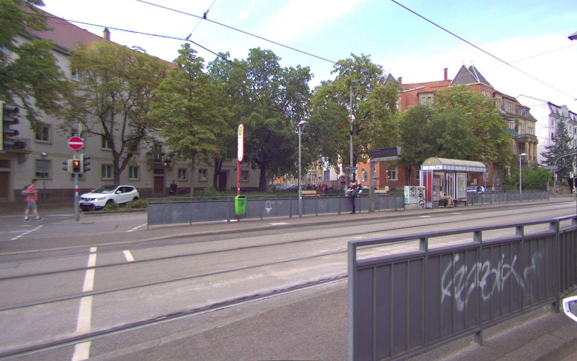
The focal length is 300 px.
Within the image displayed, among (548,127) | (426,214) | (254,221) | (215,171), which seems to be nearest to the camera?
(254,221)

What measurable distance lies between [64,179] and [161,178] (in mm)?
10843

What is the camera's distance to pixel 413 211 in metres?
14.5

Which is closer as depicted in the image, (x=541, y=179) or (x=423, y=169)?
(x=423, y=169)

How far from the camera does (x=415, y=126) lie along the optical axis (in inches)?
1371

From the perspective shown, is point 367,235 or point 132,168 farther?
point 132,168

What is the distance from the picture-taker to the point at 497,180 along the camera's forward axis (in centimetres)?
5110

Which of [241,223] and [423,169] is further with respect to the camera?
[423,169]

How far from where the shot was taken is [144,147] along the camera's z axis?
3517 centimetres

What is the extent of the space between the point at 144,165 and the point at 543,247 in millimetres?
37803

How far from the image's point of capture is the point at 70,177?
27908 millimetres

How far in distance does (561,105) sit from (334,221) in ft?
283

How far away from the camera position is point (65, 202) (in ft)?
72.9

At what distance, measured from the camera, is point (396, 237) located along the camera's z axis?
8178 mm

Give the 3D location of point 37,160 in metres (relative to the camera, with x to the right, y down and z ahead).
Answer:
(-21.75, -1.85, 25.42)

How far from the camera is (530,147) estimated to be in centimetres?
5547

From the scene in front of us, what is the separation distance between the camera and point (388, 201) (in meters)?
16.7

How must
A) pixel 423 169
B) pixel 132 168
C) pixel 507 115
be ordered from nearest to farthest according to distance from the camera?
pixel 423 169
pixel 132 168
pixel 507 115

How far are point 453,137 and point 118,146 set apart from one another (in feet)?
119

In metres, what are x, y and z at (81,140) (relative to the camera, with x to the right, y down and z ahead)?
(-9.91, -1.89, 13.99)

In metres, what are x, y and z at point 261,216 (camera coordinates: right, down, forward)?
(-1.36, 1.50, 13.75)

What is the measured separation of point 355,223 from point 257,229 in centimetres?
379

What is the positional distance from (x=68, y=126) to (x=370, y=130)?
94.6ft
